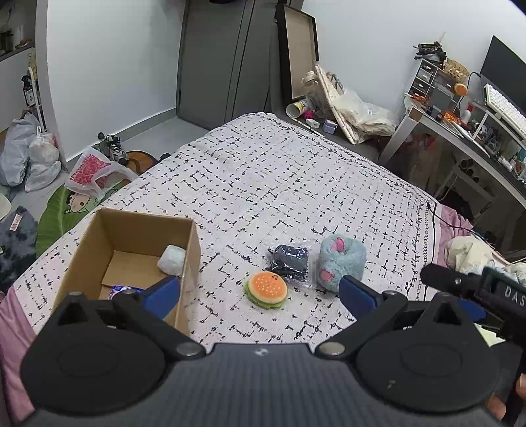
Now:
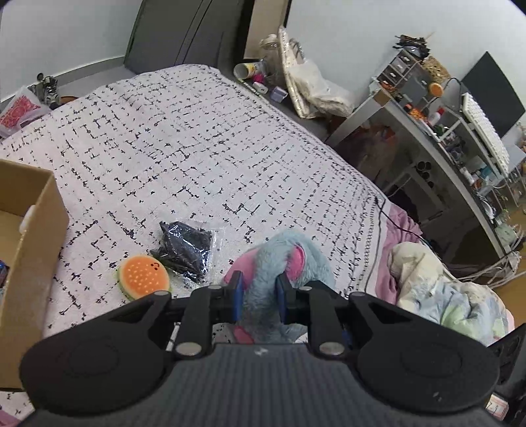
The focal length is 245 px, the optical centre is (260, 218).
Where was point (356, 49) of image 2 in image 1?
[385, 68]
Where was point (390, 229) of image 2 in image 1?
[443, 228]
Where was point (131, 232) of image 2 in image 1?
[247, 257]
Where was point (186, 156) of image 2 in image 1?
[275, 196]
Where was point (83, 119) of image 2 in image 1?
[180, 175]
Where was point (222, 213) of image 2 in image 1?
[312, 235]
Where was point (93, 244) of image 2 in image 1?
[219, 269]
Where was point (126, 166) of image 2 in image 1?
[231, 209]
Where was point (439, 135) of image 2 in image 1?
[473, 132]
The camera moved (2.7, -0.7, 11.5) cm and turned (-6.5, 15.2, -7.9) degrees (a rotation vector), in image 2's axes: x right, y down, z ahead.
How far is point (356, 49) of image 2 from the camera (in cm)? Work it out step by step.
In image 1: (385, 68)
Lens distortion: too large to triangulate
Depth by eye ≈ 77.5 cm
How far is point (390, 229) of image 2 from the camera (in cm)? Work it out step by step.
In image 1: (443, 228)
Lens distortion: too large to triangulate
Depth by eye ≈ 54.8 cm
